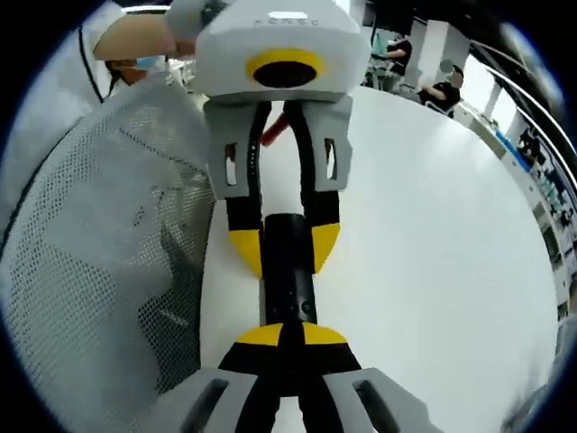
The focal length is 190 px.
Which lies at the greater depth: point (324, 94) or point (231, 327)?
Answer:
point (231, 327)
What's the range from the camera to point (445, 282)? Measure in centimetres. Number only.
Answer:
15.2
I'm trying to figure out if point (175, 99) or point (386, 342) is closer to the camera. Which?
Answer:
point (386, 342)
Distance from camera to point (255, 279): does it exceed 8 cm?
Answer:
yep
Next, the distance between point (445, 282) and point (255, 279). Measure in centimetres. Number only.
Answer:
20.1
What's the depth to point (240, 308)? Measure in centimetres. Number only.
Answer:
13.9
